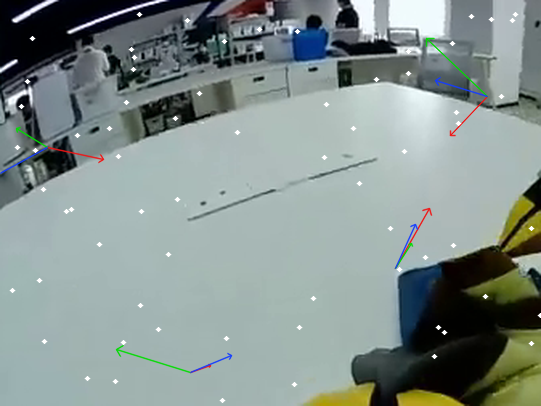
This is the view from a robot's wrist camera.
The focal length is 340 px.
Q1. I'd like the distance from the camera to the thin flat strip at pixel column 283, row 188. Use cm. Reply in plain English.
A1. The camera is separated from the thin flat strip at pixel column 283, row 188 by 46.3 centimetres.

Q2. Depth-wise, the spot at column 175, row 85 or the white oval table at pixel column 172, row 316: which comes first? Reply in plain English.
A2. Of the spot at column 175, row 85 and the white oval table at pixel column 172, row 316, the one in front from the camera's view is the white oval table at pixel column 172, row 316.

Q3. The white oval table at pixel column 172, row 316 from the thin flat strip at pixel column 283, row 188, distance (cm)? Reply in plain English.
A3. The distance from the white oval table at pixel column 172, row 316 to the thin flat strip at pixel column 283, row 188 is 23.8 centimetres.

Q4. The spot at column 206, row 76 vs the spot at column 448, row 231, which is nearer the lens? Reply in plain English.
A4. Between the spot at column 206, row 76 and the spot at column 448, row 231, the one more in the foreground is the spot at column 448, row 231.

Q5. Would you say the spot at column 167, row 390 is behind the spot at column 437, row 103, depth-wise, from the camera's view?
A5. no

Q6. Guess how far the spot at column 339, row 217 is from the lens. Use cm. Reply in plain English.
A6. In this image, the depth of the spot at column 339, row 217 is roughly 37.3 centimetres.

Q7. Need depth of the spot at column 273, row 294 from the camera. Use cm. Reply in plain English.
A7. The spot at column 273, row 294 has a depth from the camera of 28.6 centimetres.

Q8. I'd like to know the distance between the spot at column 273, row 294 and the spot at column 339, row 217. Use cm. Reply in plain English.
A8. The 3D distance between the spot at column 273, row 294 and the spot at column 339, row 217 comes to 13.1 centimetres.

